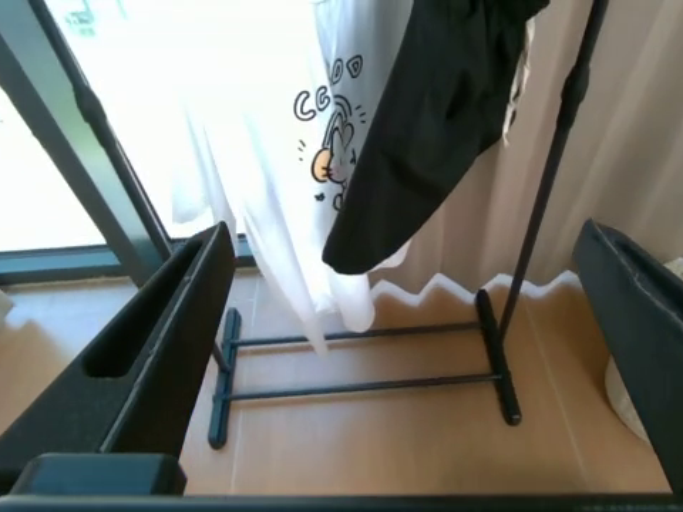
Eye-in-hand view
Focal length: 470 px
the surface at (x=249, y=137) distance from lens - 0.59 meters
the surface at (x=229, y=423) range from camera - 1.29 meters
the surface at (x=279, y=430) distance from lens - 1.27 meters
the surface at (x=558, y=258) observed depth - 1.38 meters
range offset the surface at (x=271, y=396) behind the surface at (x=569, y=179) - 0.17 meters
the surface at (x=326, y=411) depth (from camera) - 1.29 meters
